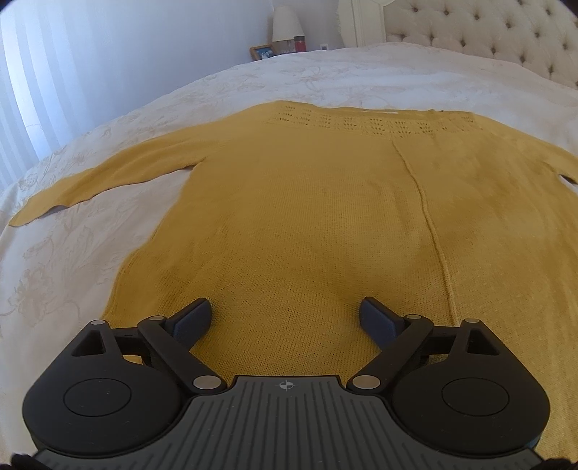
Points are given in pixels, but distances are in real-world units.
spatial distance pixel (260,287) to pixel (149,321) - 6.2 centimetres
sensor-to-pixel (260,287) distance - 13.8 centimetres
pixel (247,270) depth from viewpoint - 14.7 centimetres
pixel (253,66) distance from viewpoint - 65.3 centimetres
true distance pixel (86,95) to pixel (90,209) - 109.8 centimetres
range pixel (253,66) to pixel (203,59) - 82.1 centimetres
